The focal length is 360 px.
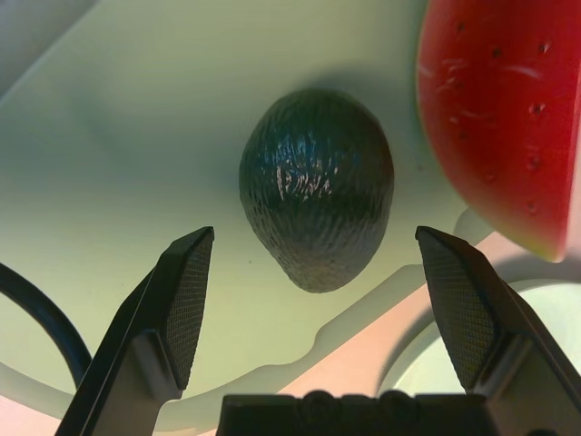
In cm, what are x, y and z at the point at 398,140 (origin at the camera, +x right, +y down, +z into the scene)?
(5.3, -3.6, 16.5)

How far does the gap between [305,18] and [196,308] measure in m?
0.112

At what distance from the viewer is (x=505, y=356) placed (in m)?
0.078

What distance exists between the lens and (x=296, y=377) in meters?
0.215

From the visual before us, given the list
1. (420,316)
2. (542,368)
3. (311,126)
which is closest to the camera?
(542,368)

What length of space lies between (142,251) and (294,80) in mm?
102

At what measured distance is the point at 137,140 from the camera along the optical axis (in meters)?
0.144

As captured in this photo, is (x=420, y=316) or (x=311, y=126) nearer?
(x=311, y=126)

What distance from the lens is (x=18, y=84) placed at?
0.128 metres

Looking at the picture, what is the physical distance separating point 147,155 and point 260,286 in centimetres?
8.5

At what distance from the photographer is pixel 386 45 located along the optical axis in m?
0.146

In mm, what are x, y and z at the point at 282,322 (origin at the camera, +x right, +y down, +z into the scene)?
(-2, 57, 197)

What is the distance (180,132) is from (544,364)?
13.6cm

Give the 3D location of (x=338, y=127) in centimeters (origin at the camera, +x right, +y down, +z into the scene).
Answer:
(1.9, -3.2, 12.7)

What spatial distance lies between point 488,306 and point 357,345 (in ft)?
0.465

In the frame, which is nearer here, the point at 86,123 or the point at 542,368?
the point at 542,368

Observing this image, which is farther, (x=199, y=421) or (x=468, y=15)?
(x=199, y=421)

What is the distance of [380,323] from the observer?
0.209m

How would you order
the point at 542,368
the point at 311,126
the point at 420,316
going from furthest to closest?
the point at 420,316, the point at 311,126, the point at 542,368

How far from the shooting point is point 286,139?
126mm

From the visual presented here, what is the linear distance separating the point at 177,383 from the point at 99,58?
115mm

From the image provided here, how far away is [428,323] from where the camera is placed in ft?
0.707

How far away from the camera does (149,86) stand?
13.6 cm
